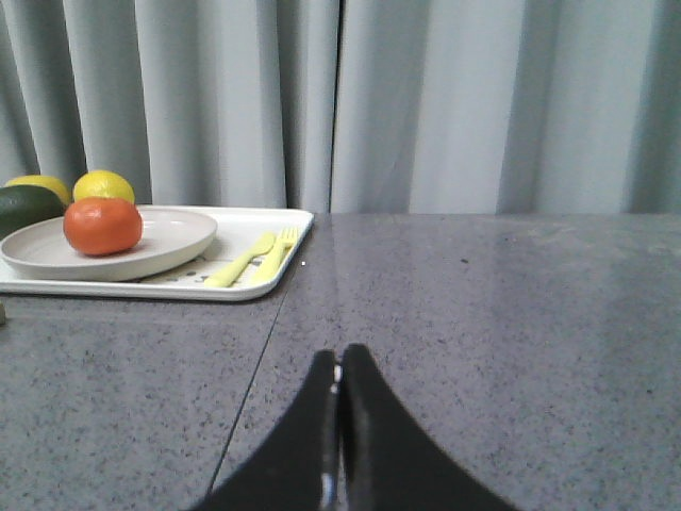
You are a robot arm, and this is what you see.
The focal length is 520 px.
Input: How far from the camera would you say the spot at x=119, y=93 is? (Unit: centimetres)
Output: 72.6 centimetres
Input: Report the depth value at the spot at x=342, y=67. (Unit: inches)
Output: 26.2 inches
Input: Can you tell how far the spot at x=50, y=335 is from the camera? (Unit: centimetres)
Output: 38.5 centimetres
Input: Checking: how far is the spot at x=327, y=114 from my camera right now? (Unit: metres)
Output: 0.683 metres
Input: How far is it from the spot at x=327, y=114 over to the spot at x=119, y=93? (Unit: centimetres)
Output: 29.2 centimetres
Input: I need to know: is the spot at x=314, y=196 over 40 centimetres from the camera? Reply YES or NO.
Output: YES
